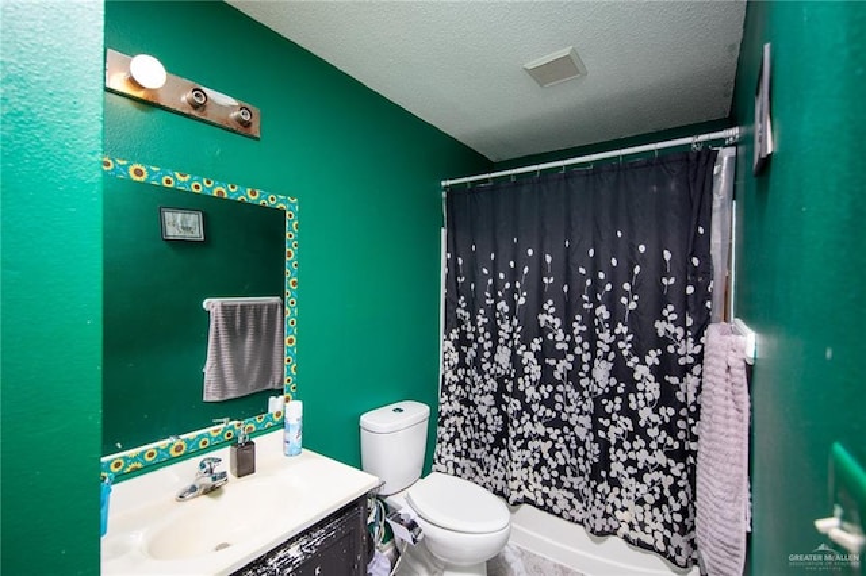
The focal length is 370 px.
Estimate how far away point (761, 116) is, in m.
0.85
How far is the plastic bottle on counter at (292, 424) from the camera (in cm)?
140.6
